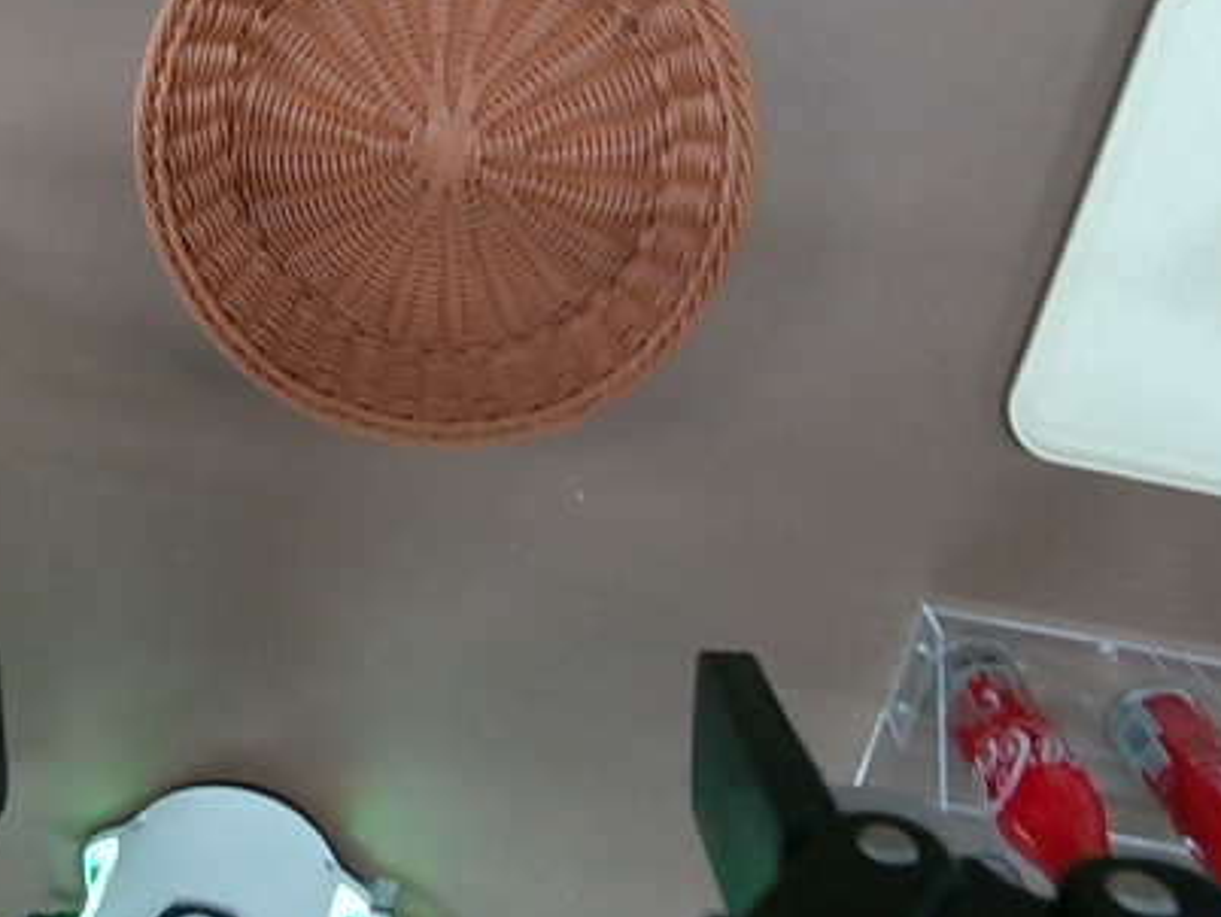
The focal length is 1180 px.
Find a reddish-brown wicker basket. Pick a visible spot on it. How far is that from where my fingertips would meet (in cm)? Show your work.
Where the fingertips would meet: at (358, 669), depth ≈ 16.3 cm
Reddish-brown wicker basket: at (448, 147), depth ≈ 60.1 cm
Ahead = object depth - fingertip depth = 60.1 - 16.3 = 43.8 cm
Right of the fingertips ≈ 1.3 cm
Down from the fingertips ≈ -12.6 cm
Straight-line distance = √(ahead² + right² + down²) = √(43.8² + 1.3² + (-12.6)²) = 45.6 cm
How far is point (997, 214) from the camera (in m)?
0.601
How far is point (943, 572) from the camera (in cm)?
66.3
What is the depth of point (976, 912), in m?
0.101
